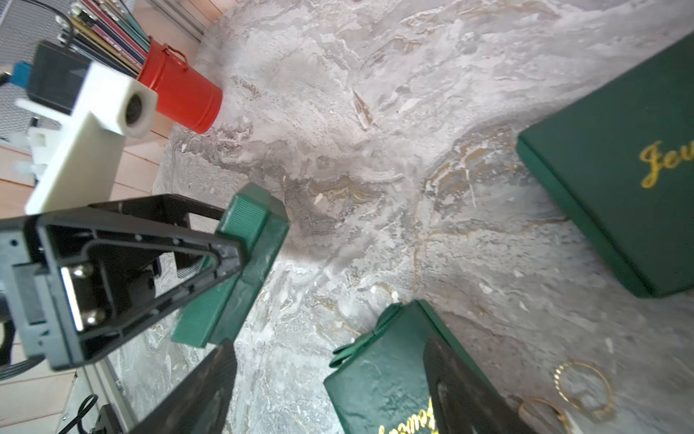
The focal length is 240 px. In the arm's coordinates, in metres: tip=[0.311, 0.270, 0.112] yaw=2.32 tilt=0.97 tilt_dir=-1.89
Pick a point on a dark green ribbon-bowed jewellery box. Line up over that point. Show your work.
Dark green ribbon-bowed jewellery box: pixel (375, 375)
Where the gripper would land: (394, 337)
Error right in the picture ≈ -0.014 m
Error up in the picture ≈ -0.020 m
Picture right, in the arm's axes = (cos(yaw), sin(yaw)) = (cos(2.32), sin(2.32)) = (-0.681, 0.732)
Picture up, in the arm's axes = (-sin(yaw), cos(yaw)) = (-0.732, -0.681)
Move = error right × picture right + error up × picture up = -0.014 × (-0.681, 0.732) + (-0.020) × (-0.732, -0.681) = (0.024, 0.003) m
New position = tip + move = (0.311, 0.270) + (0.024, 0.003) = (0.335, 0.273) m
Length of the move = √(0.024² + 0.003²) = 0.024 m
Lined up to begin with (within 0.02 m)? 0.024 ≥ 0.02, so no
